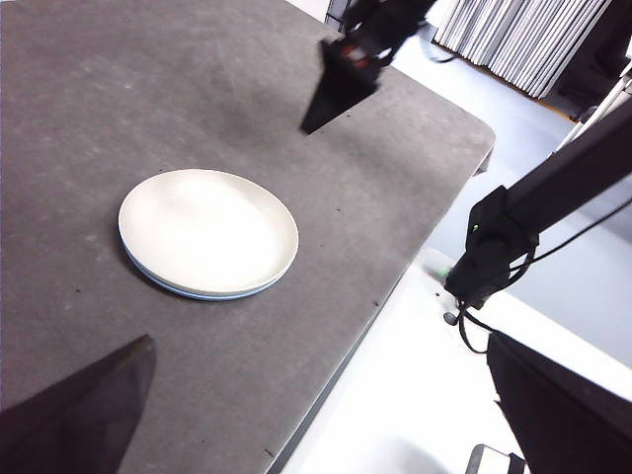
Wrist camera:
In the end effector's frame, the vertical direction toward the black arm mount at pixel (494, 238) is down.
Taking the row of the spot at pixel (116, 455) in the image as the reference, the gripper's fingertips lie above it.
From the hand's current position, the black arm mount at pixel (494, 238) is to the right.
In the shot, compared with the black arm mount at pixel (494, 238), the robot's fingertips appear lower.
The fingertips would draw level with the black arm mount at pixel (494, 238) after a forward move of 15.2 inches.
